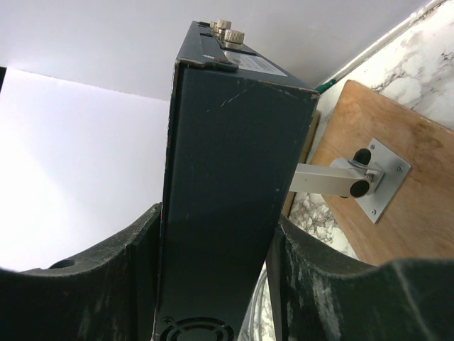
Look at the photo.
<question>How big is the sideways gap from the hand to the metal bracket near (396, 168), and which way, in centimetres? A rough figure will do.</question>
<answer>right: 24 cm</answer>
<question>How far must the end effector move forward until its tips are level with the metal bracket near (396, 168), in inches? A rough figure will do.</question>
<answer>7 in</answer>
